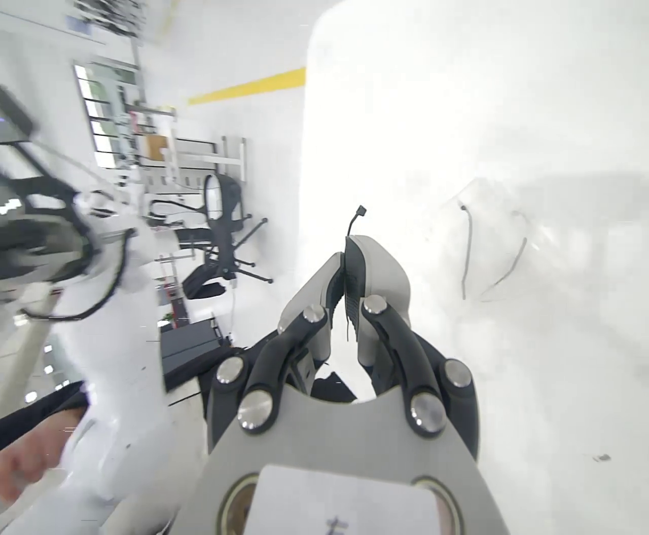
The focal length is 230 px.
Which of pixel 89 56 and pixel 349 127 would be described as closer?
pixel 349 127

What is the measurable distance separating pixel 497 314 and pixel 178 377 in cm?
80.8

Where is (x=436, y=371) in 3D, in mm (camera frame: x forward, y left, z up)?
(70, -29, -38)

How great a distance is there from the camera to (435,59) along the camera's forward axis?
22.7 centimetres

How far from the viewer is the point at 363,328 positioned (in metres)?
0.084

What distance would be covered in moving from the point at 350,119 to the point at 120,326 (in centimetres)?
41.1

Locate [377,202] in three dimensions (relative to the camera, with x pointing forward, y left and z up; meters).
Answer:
(0.304, -0.045, 0.063)

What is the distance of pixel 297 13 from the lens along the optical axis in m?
1.487

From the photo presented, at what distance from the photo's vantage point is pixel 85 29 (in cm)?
412.3

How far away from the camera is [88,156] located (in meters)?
4.404

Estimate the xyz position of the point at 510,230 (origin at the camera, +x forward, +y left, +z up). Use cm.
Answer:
(19.7, -14.5, 1.7)

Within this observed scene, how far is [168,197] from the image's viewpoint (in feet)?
8.915

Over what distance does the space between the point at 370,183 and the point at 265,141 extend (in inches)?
82.31

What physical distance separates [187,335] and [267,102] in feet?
14.073

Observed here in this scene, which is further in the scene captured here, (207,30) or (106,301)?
(207,30)

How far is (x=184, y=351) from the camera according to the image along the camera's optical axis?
3.949 metres

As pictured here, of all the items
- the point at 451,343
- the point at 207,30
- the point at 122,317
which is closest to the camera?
the point at 451,343

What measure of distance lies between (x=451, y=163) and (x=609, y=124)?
10.3 cm

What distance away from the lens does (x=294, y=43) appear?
5.092 ft

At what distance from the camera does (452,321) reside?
0.813 ft

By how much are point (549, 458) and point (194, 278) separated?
244.2 centimetres

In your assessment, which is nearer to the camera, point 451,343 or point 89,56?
point 451,343

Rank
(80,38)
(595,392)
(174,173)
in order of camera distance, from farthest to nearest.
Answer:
(80,38)
(174,173)
(595,392)
